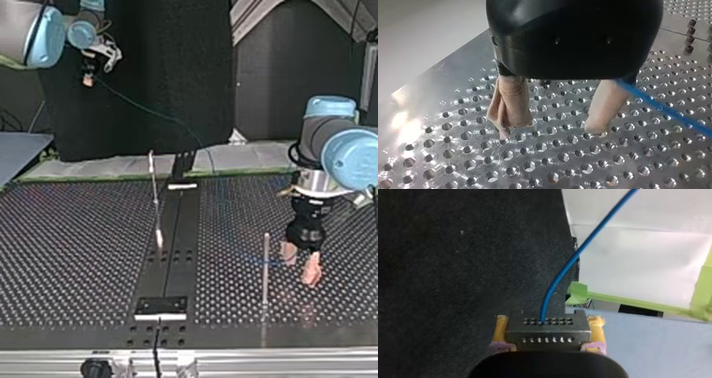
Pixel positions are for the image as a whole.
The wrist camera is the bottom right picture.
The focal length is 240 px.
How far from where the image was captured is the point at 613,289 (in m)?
0.599

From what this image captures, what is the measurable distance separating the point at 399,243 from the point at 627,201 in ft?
1.259

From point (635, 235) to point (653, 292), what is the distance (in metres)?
0.149

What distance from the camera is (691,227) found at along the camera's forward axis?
41.5 cm

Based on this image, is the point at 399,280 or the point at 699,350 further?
the point at 699,350

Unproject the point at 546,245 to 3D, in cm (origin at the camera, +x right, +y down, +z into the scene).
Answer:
(0.2, -9.6, 50.7)

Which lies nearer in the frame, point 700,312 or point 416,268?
point 416,268

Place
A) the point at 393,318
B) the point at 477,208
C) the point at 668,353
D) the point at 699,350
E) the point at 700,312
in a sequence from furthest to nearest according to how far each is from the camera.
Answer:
1. the point at 668,353
2. the point at 699,350
3. the point at 700,312
4. the point at 477,208
5. the point at 393,318

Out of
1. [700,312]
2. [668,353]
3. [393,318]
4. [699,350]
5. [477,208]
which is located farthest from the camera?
[668,353]

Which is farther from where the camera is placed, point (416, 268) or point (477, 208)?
point (477, 208)

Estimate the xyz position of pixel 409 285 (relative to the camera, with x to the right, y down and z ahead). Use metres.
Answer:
(-0.180, -0.006, 0.314)

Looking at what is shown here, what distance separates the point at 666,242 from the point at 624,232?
0.079 metres

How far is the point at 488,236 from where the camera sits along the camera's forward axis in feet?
1.284

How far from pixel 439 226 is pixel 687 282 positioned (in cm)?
47.2

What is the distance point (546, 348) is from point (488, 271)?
291mm

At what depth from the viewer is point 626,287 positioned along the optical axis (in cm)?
57.6

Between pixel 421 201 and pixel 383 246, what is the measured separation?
77 mm

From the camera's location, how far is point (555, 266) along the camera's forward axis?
535 millimetres

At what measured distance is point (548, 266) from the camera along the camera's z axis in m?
0.508

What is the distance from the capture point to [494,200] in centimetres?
40.5

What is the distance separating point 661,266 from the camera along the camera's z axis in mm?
493

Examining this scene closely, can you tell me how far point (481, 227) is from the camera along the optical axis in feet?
1.253

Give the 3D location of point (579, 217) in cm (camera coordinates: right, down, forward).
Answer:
(7.3, -16.0, 52.4)
